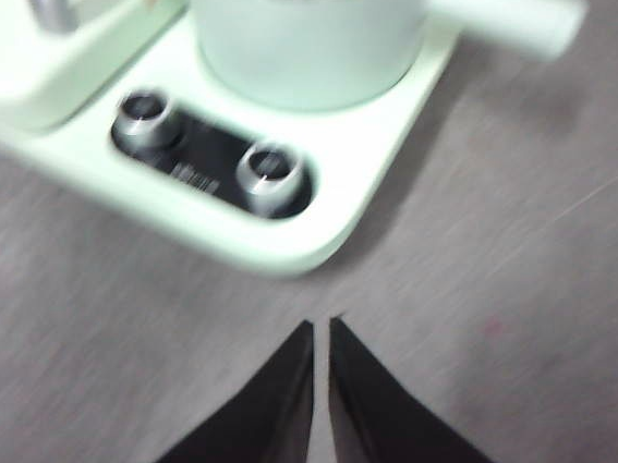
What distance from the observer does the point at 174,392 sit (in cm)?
28.2

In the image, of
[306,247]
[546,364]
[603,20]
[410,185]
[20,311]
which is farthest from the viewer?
[603,20]

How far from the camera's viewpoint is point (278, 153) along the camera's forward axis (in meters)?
0.272

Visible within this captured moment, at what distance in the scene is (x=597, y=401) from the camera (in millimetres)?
275

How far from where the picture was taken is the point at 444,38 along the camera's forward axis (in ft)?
1.134

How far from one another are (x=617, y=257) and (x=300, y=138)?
0.221 metres

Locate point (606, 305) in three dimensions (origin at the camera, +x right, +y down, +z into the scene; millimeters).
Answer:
(184, 46, 303)

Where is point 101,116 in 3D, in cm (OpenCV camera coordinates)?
(-12.9, -7.2, 31.0)

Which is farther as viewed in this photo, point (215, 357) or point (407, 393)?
point (215, 357)

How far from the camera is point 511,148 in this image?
369mm

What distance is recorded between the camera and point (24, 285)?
1.038 ft

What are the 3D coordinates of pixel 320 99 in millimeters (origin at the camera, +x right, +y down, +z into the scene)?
(7, -82, 302)

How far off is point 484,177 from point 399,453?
31.7 cm

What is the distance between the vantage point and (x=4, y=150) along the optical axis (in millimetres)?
371

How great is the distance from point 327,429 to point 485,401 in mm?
89

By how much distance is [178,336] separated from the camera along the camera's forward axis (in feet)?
0.978

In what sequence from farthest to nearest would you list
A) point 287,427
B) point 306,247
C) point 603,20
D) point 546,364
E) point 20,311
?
point 603,20 > point 20,311 > point 546,364 > point 306,247 > point 287,427

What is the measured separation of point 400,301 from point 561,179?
0.157 meters

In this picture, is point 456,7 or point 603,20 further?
point 603,20

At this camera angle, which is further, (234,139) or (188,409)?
(234,139)

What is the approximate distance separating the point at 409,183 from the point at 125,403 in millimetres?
230

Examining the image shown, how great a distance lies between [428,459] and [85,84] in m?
0.310

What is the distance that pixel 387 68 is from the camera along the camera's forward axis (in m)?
0.304
